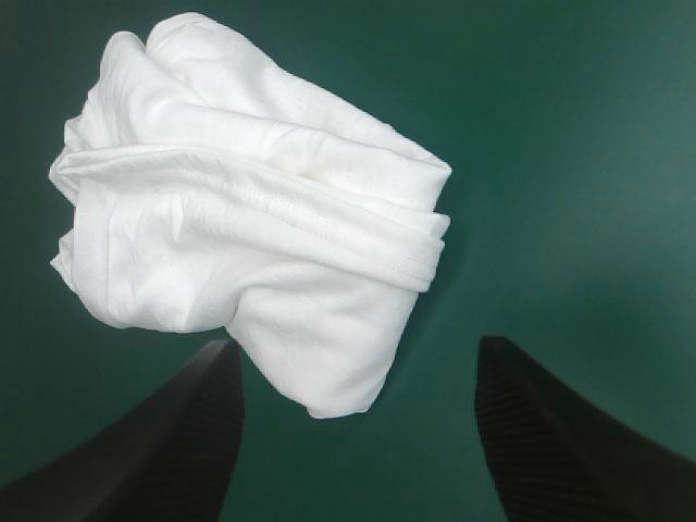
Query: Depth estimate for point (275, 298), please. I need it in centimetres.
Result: 24.8 centimetres from the camera.
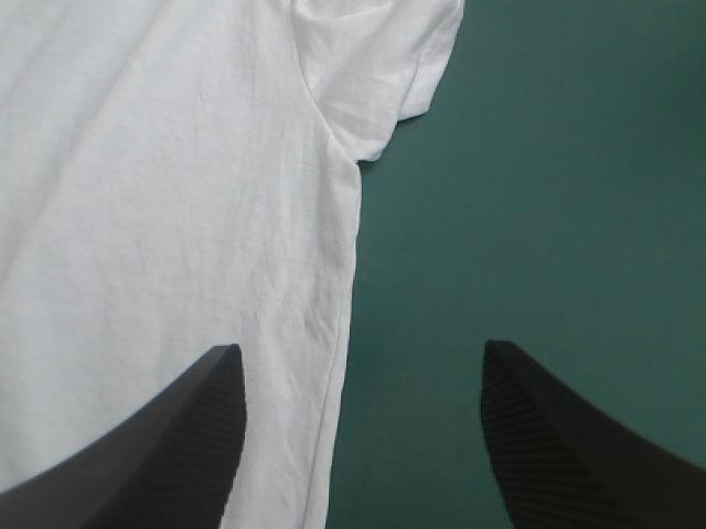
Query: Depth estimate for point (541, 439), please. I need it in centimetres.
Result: 8.8 centimetres from the camera.
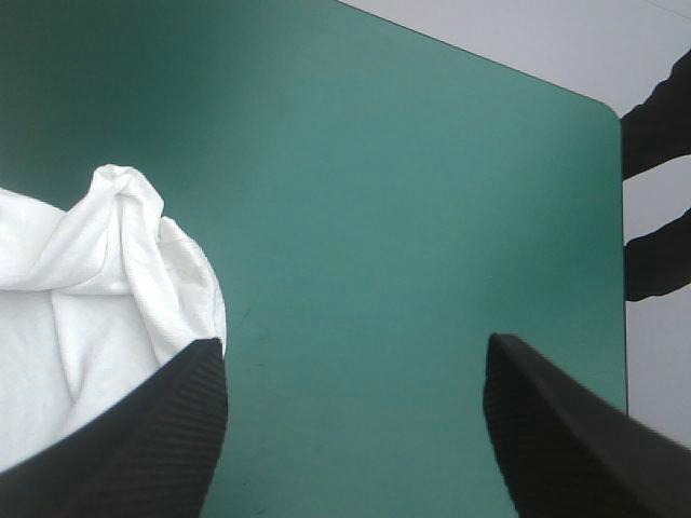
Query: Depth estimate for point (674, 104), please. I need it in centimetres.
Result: 110.5 centimetres from the camera.
